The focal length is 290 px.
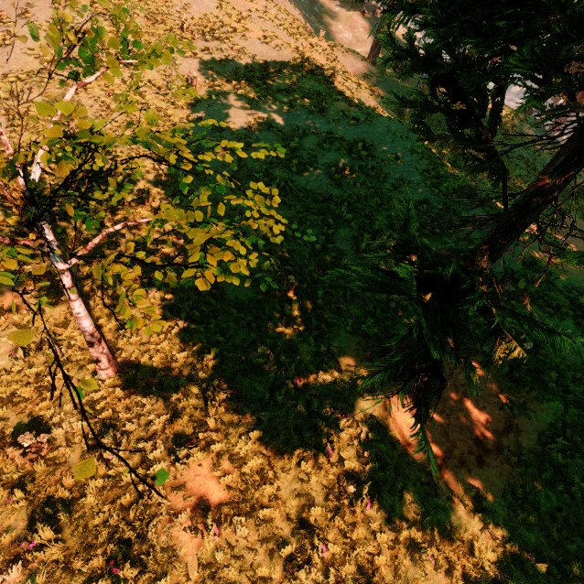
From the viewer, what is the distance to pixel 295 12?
2813cm

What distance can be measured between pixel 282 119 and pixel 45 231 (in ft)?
38.9

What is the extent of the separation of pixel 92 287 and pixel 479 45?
9.52 metres

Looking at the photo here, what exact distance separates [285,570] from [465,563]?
3.19m

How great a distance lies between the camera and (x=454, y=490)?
598 centimetres

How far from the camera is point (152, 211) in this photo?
33.8 feet

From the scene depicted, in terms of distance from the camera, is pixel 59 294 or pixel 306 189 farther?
pixel 306 189

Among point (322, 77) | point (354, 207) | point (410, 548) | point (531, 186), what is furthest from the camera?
point (322, 77)

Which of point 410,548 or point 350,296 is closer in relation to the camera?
point 410,548

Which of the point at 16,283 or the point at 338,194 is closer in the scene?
the point at 16,283

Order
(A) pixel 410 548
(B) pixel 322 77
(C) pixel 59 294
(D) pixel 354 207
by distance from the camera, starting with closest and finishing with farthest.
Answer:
(A) pixel 410 548, (C) pixel 59 294, (D) pixel 354 207, (B) pixel 322 77

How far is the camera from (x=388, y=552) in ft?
17.2

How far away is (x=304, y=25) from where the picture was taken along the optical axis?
88.0 feet

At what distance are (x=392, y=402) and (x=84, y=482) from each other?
6529 millimetres

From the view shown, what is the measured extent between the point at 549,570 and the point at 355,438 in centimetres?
409

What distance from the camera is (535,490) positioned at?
628cm

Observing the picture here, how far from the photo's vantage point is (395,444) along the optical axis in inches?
253

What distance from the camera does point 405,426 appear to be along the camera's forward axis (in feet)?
22.1

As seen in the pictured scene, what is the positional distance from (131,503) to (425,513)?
5.51m

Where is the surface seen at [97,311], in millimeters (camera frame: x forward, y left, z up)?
(7820, 5193, -528)

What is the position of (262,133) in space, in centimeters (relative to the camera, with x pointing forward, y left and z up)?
(1293, 131, 701)

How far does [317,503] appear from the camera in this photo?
5.63m

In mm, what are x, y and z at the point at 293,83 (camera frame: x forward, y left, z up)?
(14690, -69, 10438)
